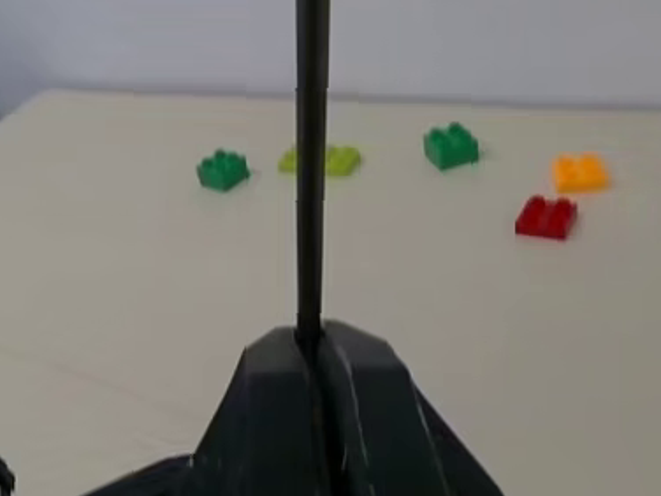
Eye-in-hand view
- Could you figure out which of the spot at pixel (572, 190) and the spot at pixel (138, 375) is farther away? Reply in plain English.
- Of the spot at pixel (572, 190) and the spot at pixel (138, 375), the more remote from the camera is the spot at pixel (572, 190).
- What depth would a depth sensor at the camera report for the spot at pixel (194, 468), in cm? Reply in plain English.
- The spot at pixel (194, 468) has a depth from the camera of 6.9 cm.
- Find the depth of the spot at pixel (489, 150). Use cm. Reply in plain English.
- The estimated depth of the spot at pixel (489, 150) from the camera is 57.7 cm.
- distance camera the spot at pixel (275, 171)
Use cm. Reply in plain English.
- The spot at pixel (275, 171) is at a depth of 59.6 cm.
- Which of the spot at pixel (4, 90) and the spot at pixel (109, 491) is at the front, depth-wise? Reply in plain English.
- Between the spot at pixel (4, 90) and the spot at pixel (109, 491), the one closer to the camera is the spot at pixel (109, 491).
- Estimate, in the real 3D scene, the distance from the spot at pixel (4, 90) to the spot at pixel (138, 375). Use cm. Reply in plain English.
- The real-world distance between the spot at pixel (4, 90) and the spot at pixel (138, 375) is approximately 66.8 cm.
